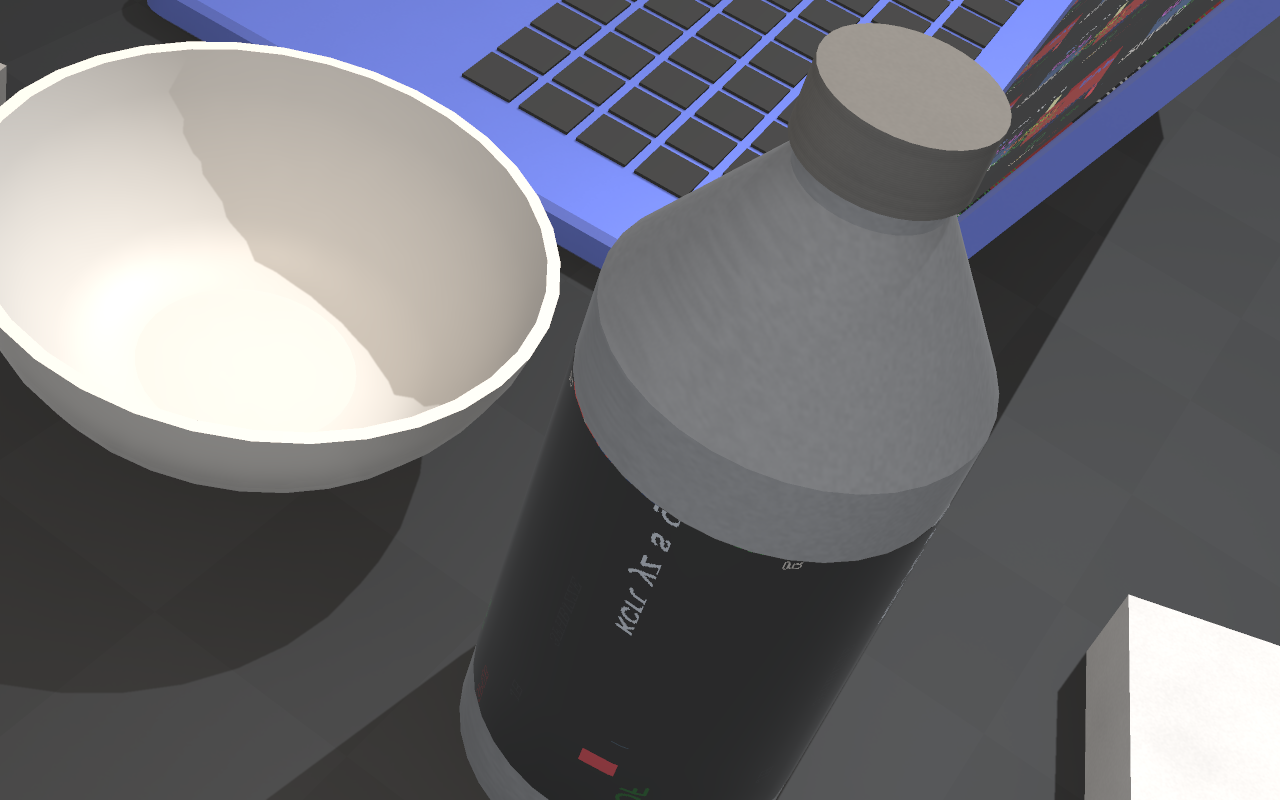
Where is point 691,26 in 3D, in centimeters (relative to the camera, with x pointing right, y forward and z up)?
(1.6, 54.3, 11.6)

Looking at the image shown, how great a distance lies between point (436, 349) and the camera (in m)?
0.414

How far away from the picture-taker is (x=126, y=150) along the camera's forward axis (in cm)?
41.2

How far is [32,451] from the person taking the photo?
37.8 cm

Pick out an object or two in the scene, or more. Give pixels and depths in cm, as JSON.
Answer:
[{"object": "bowl", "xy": [262, 263], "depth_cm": 43.0}]

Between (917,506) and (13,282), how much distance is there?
211 millimetres

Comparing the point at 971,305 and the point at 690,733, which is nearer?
the point at 971,305

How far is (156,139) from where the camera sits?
1.368ft

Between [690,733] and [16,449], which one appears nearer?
[690,733]

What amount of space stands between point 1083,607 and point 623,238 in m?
0.193

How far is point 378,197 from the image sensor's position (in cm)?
43.1

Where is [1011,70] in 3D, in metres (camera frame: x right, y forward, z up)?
(0.122, 0.577, 0.108)

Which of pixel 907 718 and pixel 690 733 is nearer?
pixel 690 733

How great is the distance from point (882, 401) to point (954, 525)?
18.1 centimetres

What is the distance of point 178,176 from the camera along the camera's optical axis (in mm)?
422

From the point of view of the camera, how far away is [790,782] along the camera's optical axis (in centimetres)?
37.0

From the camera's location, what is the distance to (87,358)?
0.392 m

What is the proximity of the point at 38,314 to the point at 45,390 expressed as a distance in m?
0.050
